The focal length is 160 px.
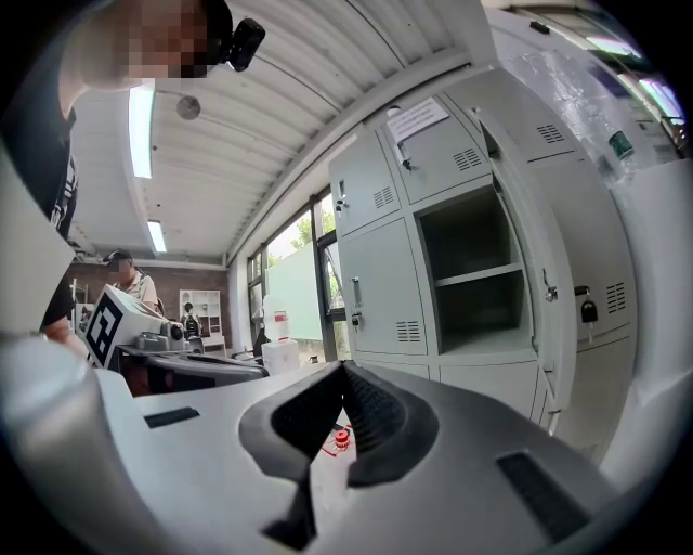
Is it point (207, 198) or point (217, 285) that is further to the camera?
point (217, 285)

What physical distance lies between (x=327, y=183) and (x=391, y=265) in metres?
1.75

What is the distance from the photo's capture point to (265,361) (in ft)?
4.71

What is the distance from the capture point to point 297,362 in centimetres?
151.2

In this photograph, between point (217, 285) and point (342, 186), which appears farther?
point (217, 285)

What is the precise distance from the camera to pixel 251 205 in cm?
231.3

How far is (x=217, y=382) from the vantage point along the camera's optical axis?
9.4 cm

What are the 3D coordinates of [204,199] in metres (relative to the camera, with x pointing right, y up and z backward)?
(-2.139, 1.177, -1.850)

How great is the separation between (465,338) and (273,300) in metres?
1.55

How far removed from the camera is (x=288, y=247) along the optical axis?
97.67 inches

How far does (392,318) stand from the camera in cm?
48.8

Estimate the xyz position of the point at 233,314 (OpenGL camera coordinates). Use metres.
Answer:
(-2.747, -0.887, -3.456)

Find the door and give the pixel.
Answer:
(531,261)

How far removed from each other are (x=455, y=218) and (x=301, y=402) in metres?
0.66

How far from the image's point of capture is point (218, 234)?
285.0 centimetres

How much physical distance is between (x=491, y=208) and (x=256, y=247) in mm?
3722

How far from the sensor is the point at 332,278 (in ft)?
6.03
